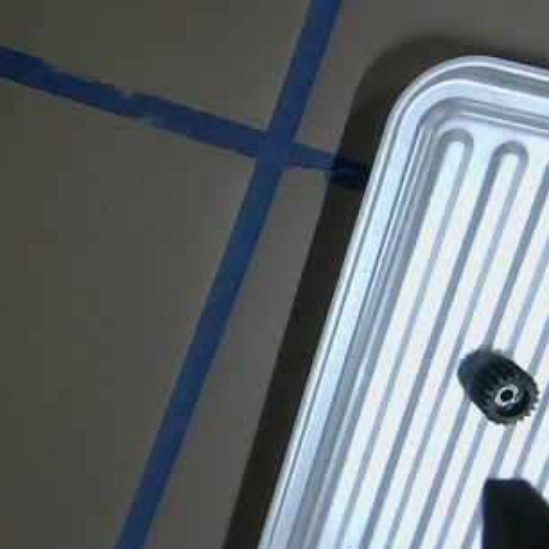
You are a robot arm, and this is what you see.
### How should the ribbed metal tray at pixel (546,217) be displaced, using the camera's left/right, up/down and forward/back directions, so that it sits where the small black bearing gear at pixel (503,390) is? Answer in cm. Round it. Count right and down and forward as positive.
[-1, 6, 1]

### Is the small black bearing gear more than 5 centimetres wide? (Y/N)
N

